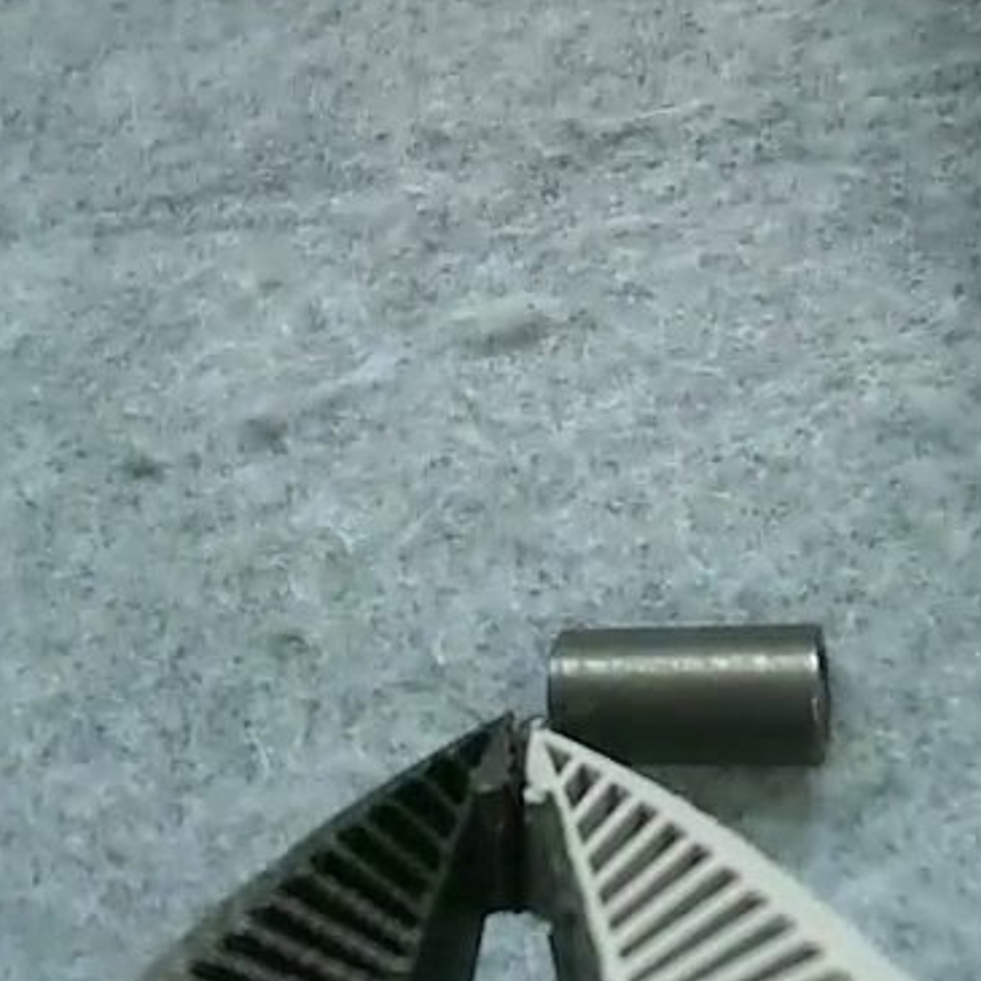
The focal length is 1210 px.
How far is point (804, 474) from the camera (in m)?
0.167
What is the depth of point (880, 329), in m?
0.170
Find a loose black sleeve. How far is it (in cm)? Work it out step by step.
Pixel: (689, 694)
Edges: (546, 696), (829, 696)
Size in the image = 829 − 546 = 283 px
Real size ≈ 3.5 cm
Distance = focal length × real size ÷ size in the image = 1210 × 3.5 ÷ 283 = 15.0 cm
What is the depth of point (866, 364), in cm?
16.9
